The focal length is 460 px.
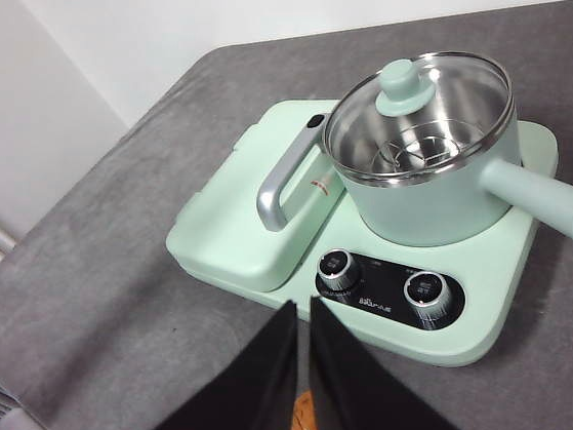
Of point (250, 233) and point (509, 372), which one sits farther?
point (250, 233)

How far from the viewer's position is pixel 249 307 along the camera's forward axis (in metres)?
0.52

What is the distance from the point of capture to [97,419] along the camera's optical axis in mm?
510

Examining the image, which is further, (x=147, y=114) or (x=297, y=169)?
(x=147, y=114)

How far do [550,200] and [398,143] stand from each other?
0.14 m

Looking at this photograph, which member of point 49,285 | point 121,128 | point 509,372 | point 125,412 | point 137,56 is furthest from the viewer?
point 121,128

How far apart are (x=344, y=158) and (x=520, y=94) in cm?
28.9

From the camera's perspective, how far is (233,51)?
1042mm

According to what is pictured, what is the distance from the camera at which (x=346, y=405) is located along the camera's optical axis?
2.94 inches

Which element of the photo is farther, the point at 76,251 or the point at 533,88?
the point at 76,251

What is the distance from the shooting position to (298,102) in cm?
58.6

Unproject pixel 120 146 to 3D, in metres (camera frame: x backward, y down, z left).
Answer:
(-0.959, -0.141, 0.340)

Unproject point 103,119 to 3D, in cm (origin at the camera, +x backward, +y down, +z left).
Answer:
(-163.4, -33.4, 64.0)

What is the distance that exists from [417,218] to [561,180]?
18.2 cm

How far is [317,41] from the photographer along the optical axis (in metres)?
0.89

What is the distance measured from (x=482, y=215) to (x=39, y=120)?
1510 mm

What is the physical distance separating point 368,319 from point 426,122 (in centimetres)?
17.3

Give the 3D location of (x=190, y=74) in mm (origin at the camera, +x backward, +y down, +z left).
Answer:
(-1062, -323, 221)

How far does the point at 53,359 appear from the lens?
0.61 metres

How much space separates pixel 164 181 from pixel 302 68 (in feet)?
1.06

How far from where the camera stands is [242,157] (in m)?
0.55

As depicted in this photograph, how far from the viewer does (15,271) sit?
80.2 centimetres

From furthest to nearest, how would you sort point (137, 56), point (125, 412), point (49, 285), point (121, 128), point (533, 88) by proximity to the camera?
point (121, 128) > point (137, 56) > point (49, 285) > point (533, 88) > point (125, 412)
